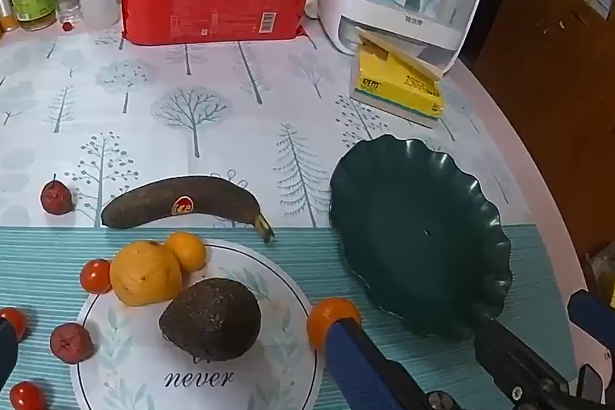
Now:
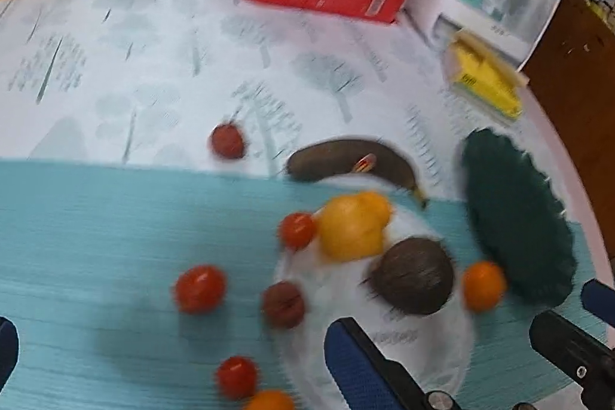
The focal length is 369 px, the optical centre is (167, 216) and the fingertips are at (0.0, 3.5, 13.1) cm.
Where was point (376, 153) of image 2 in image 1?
[192, 194]
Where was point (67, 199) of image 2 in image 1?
out of view
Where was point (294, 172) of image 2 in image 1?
[108, 220]
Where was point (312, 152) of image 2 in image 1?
[125, 200]
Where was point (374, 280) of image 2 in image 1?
[163, 322]
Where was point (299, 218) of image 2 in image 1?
[94, 265]
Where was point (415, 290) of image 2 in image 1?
[192, 334]
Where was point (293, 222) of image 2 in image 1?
[89, 269]
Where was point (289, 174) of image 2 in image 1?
[105, 222]
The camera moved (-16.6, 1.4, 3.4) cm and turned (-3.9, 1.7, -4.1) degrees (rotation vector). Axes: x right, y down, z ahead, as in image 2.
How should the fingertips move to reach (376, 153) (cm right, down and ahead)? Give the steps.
Same point in image 1: (192, 194)
Lens distortion: too large to triangulate
Depth ~ 28.5 cm
Right of the camera ~ 18.5 cm
Down from the camera ~ -5.6 cm
From the fingertips = (right, down, depth) - fingertips = (18.5, -5.6, 28.5) - (0.0, 3.5, 13.1) = (18.5, -9.1, 15.4) cm
Is that point where the fingertips would close? no
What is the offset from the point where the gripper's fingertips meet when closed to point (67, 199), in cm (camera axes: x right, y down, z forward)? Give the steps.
Same point in image 1: out of view, so can't triangulate
Depth ~ 28.3 cm
Right of the camera ~ -7.9 cm
Down from the camera ~ -1.4 cm
From the fingertips = (right, down, depth) - fingertips = (-7.9, -1.4, 28.3) - (0.0, 3.5, 13.1) = (-7.9, -4.9, 15.2) cm
Is that point where the fingertips would close? no
